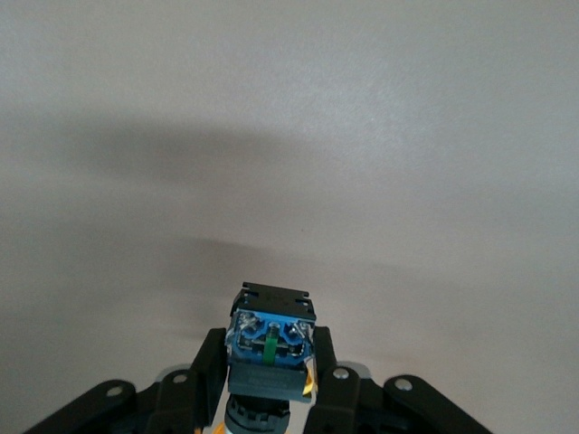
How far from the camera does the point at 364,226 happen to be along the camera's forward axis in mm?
243

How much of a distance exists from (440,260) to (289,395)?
0.16m

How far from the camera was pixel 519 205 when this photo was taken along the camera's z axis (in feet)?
0.80

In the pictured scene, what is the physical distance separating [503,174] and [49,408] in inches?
14.96

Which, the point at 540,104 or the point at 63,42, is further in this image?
the point at 540,104

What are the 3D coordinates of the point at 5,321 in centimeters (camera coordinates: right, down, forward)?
(-20.7, 7.4, 25.1)

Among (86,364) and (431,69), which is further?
(86,364)

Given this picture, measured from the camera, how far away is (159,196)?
232 millimetres

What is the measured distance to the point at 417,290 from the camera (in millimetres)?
258

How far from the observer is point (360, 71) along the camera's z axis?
21.7 centimetres

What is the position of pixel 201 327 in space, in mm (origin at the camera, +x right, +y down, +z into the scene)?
(-67, 81, 259)

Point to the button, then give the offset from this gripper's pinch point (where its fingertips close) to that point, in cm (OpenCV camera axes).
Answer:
[270, 335], offset (0.2, -1.1, -1.9)

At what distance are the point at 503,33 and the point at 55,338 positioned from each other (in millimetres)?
369

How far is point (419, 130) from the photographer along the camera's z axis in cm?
22.8

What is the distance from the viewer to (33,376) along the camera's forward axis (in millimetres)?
263

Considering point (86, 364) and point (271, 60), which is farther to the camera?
point (86, 364)

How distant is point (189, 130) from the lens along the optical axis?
222 mm

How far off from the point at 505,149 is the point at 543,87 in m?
0.04
